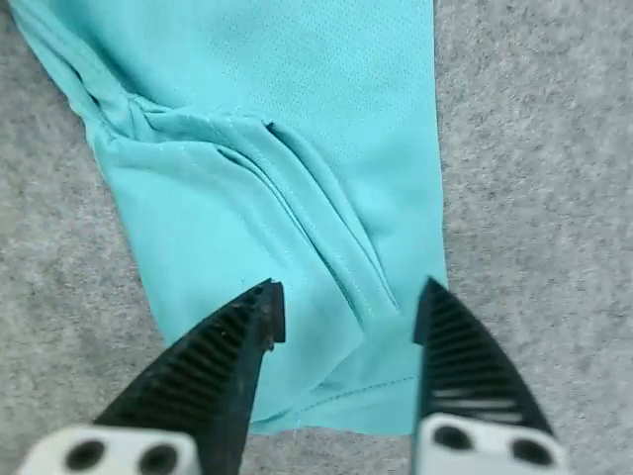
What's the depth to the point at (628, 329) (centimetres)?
Approx. 23.9 centimetres.
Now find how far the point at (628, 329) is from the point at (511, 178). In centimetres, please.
Approx. 12.1 centimetres.
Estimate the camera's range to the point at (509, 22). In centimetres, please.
Approx. 16.6 centimetres.
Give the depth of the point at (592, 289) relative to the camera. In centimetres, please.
Approx. 22.4 centimetres.
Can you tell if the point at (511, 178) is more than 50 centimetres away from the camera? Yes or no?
No.
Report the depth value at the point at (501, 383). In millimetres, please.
Approx. 88 millimetres.
